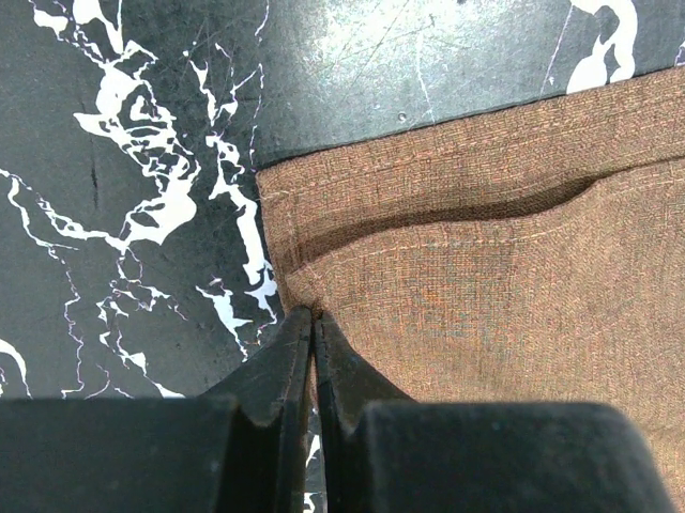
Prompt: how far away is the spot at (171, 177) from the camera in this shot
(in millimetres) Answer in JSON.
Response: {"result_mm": 134}

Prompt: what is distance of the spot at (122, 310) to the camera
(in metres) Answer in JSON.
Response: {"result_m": 0.149}

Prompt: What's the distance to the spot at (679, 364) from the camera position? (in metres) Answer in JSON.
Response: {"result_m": 0.201}

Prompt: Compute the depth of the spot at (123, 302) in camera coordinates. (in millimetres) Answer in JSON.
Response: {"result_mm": 148}

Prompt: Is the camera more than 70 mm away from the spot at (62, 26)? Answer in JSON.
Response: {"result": true}

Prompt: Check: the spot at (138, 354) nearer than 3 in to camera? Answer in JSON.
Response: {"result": false}

